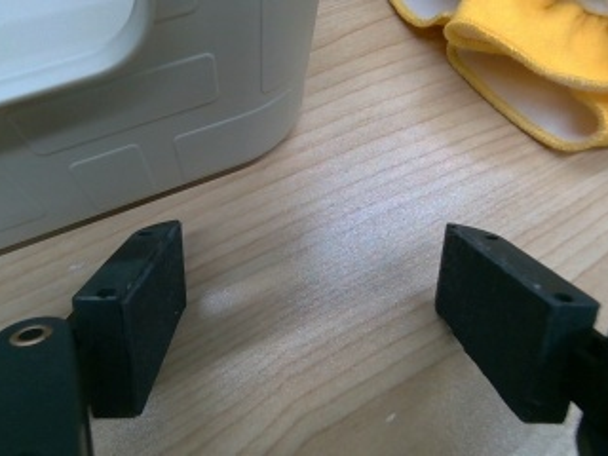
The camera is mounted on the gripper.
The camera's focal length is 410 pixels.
- Who is nearer to the camera, the spot at (584, 301) or the spot at (346, 430)?
- The spot at (584, 301).
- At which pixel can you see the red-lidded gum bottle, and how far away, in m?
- I can't spot any red-lidded gum bottle.
- Please report the distance between the lens and the yellow-trimmed cloth at (553, 76). I need it in m.
- 0.123 meters.
- Locate the grey bin and estimate the distance from the camera (m).
- (88, 114), 0.079 meters
- Say how far the spot at (95, 436) is from the spot at (306, 42). I need it in m.
- 0.104 meters.
